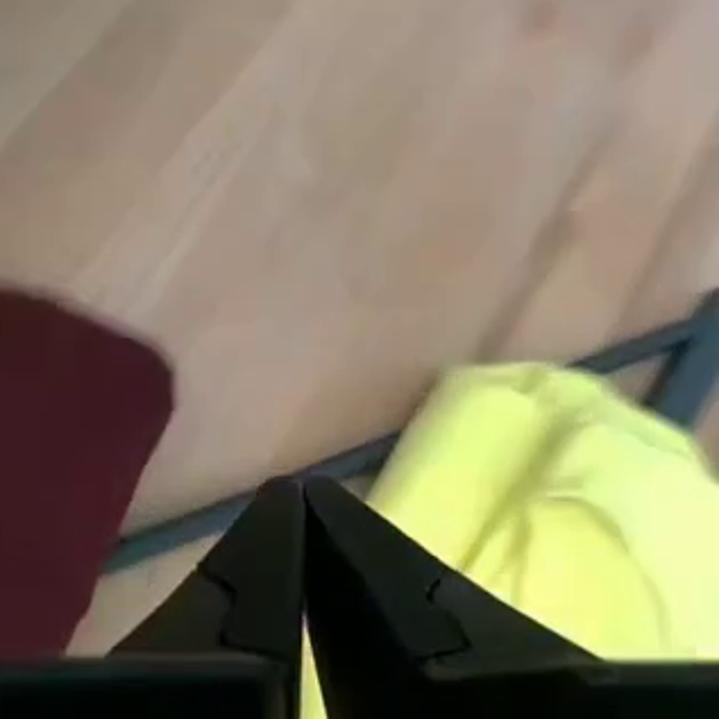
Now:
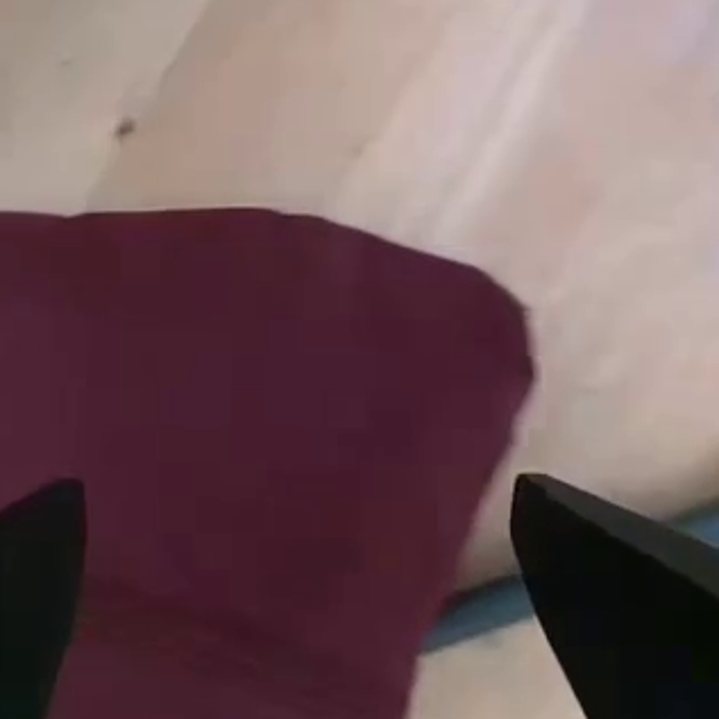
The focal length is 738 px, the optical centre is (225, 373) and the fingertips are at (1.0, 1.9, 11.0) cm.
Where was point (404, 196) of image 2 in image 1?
[107, 292]
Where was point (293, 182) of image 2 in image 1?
[38, 274]
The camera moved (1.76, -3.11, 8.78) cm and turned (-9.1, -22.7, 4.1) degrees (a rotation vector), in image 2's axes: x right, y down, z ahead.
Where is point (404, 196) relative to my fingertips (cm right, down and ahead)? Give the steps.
In image 1: (107, 292)
Lens distortion: small
With the camera's turn undone = (107, 292) rotated by (9.1, 22.7, -4.1) degrees = (395, 165)
Disparity in y = 165 - 196 = -31 px
Pixels from centre = 165 - 373 = -208 px
Depth = (focal length × move down - pixels from centre × move ahead) / disparity = (738 × (-3.11) - (-208) × 8.78) / (-31) = (-2295.18 - (-1826.24)) / (-31) = -468.94 / (-31) = 15.1 cm
Right of the camera = (x - centre x) × depth / focal length = (404 - 225) × 15.1 / 738 = 3.7 cm
Down from the camera = (y - centre y) × depth / focal length = (196 - 373) × 15.1 / 738 = -3.6 cm
Offset = (right, down, depth) - fingertips = (3.7, -3.6, 15.1) - (1.0, 1.9, 11.0) = (2.7, -5.5, 4.1) cm
Between the fingers? no
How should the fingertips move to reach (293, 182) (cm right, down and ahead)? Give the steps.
In image 1: (38, 274)
Lens distortion: small
With the camera's turn undone = (38, 274) rotated by (9.1, 22.7, -4.1) degrees = (323, 157)
Disparity in x = 323 - 293 = 30 px
Pixels from centre = 323 - 225 = 98 px
Depth = (focal length × move right - pixels from centre × move ahead) / disparity = (738 × 1.76 - 98 × 8.78) / 30 = (1298.88 - 860.44) / 30 = 438.44 / 30 = 14.6 cm
Right of the camera = (x - centre x) × depth / focal length = (293 - 225) × 14.6 / 738 = 1.3 cm
Down from the camera = (y - centre y) × depth / focal length = (182 - 373) × 14.6 / 738 = -3.8 cm
Offset = (right, down, depth) - fingertips = (1.3, -3.8, 14.6) - (1.0, 1.9, 11.0) = (0.3, -5.7, 3.6) cm
Between the fingers? no
